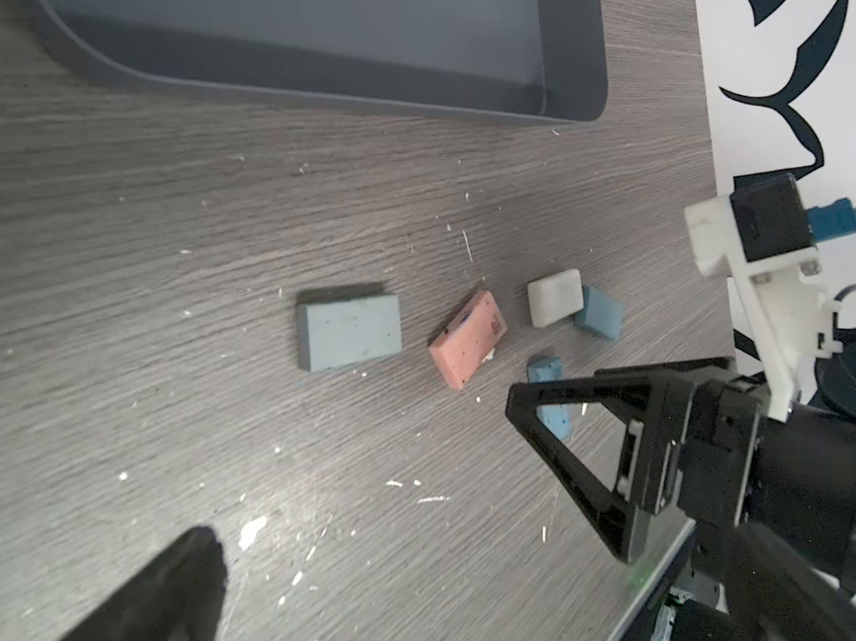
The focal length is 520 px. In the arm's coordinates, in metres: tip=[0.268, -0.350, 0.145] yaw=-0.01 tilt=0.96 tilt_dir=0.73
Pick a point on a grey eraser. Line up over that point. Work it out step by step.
Grey eraser: pixel (347, 332)
Spot straight below the gripper: (200, 451)
Error right in the image ≈ 0.052 m
Error up in the image ≈ 0.039 m
Image right, in the arm's axes = (cos(yaw), sin(yaw)) = (cos(-0.01), sin(-0.01)) = (1.000, -0.010)
Image up, in the arm's axes = (-sin(yaw), cos(yaw)) = (0.010, 1.000)
Move = error right · image right + error up · image up = 0.052 · (1.000, -0.010) + 0.039 · (0.010, 1.000) = (0.052, 0.038) m
New position = tip + move = (0.268, -0.350) + (0.052, 0.038) = (0.320, -0.312) m
Length of the move = √(0.052² + 0.038²) = 0.064 m
Lined up to begin with (within 0.02 m)? 0.064 ≥ 0.02, so no
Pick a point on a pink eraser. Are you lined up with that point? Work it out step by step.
Pink eraser: pixel (467, 340)
Spot straight below the gripper: (200, 451)
Error right in the image ≈ 0.123 m
Error up in the image ≈ 0.034 m
Image right, in the arm's axes = (cos(yaw), sin(yaw)) = (cos(-0.01), sin(-0.01)) = (1.000, -0.010)
Image up, in the arm's axes = (-sin(yaw), cos(yaw)) = (0.010, 1.000)
Move = error right · image right + error up · image up = 0.123 · (1.000, -0.010) + 0.034 · (0.010, 1.000) = (0.123, 0.033) m
New position = tip + move = (0.268, -0.350) + (0.123, 0.033) = (0.391, -0.317) m
Length of the move = √(0.123² + 0.033²) = 0.127 m
Lined up (within 0.02 m)? 0.127 ≥ 0.02, so no
